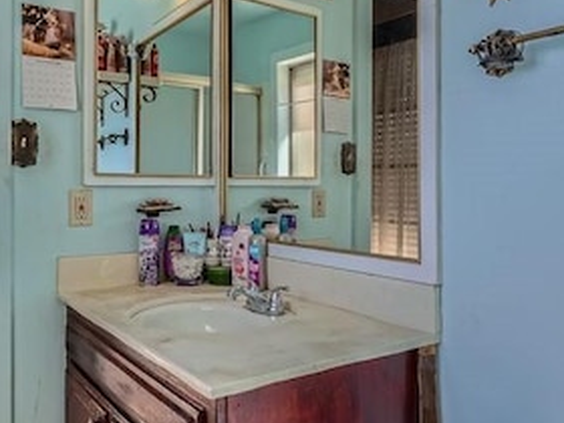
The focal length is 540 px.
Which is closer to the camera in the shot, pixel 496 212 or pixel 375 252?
pixel 496 212

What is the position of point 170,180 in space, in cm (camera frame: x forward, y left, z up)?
(189, 40, 11)

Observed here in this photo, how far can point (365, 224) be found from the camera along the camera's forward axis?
4.65 ft

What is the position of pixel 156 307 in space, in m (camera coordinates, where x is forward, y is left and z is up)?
(1.54, 0.36, -0.27)

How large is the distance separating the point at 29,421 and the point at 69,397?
137mm

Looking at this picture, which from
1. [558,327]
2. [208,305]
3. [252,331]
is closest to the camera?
[558,327]

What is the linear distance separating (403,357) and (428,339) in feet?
0.23

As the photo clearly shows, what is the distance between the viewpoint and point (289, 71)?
174 centimetres

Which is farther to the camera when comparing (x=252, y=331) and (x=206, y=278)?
(x=206, y=278)

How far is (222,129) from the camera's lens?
198cm

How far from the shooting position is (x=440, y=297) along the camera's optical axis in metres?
1.25

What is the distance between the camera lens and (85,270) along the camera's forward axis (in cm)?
171

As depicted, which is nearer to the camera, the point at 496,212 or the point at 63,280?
the point at 496,212

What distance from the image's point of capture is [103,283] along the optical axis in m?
1.74

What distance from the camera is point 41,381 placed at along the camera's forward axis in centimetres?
165

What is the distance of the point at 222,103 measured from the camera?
1.98 meters

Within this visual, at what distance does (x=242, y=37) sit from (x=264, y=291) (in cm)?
90

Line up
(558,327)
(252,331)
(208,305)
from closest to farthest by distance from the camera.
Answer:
(558,327)
(252,331)
(208,305)

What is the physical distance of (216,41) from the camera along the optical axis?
1970mm

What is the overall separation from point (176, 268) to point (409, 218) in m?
0.83

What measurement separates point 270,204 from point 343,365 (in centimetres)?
79

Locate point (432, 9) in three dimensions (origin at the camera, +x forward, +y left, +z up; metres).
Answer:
(1.22, -0.34, 0.46)

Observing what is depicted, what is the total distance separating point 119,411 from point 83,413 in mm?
282
